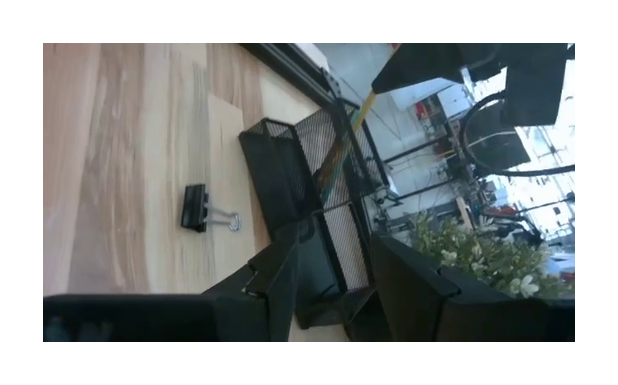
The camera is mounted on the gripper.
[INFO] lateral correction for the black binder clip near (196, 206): left
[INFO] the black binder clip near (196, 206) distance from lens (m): 0.200
